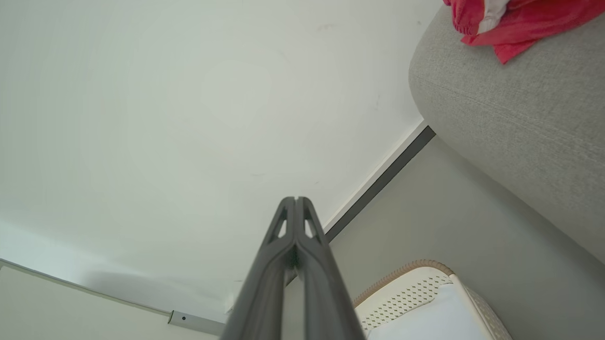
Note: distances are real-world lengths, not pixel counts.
(1) What's the length of the vector from pixel x=390, y=182 to pixel x=511, y=259? A rough figure will do. Don't use digits.
Solution: forty-one centimetres
(2) What's the length of the vector from pixel x=29, y=197 to pixel x=448, y=245? A rough figure will do. Don't use digits.
Solution: one hundred nineteen centimetres
(3) What's the length of the vector from pixel x=511, y=151 to pixel x=180, y=173? A rough figure will do. Don't use digits.
Solution: seventy-five centimetres
(4) depth from camera for pixel x=511, y=151
A rough figure will do. Don't use digits.
Solution: twenty-four centimetres
(5) What's the depth of pixel x=448, y=245 in this frame? A rough figure will do. Don't use digits.
Solution: fifty-five centimetres
(6) Can you tell how far pixel x=511, y=259 is from the camera? A rough figure will do. Don't use digits.
Solution: forty-four centimetres
